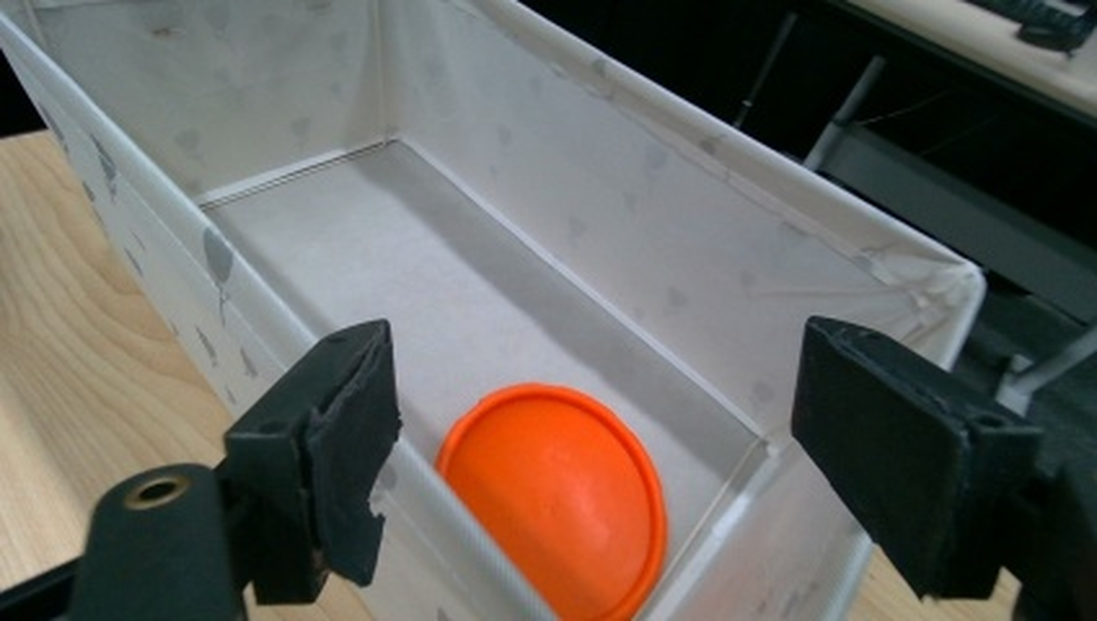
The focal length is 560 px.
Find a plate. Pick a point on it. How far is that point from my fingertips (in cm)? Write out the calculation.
Where the fingertips would meet: pixel (592, 343), depth ≈ 11.2 cm
Plate: pixel (554, 498), depth ≈ 33.5 cm
Forward = object depth - fingertip depth = 33.5 - 11.2 = 22.3 cm
Right of the fingertips ≈ -0.4 cm
Down from the fingertips ≈ 10.6 cm
Distance = √(forward² + right² + down²) = √(22.3² + (-0.4)² + 10.6²) = 24.7 cm
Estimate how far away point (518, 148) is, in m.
0.463
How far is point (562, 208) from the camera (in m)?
0.459
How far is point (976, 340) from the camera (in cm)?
157.9
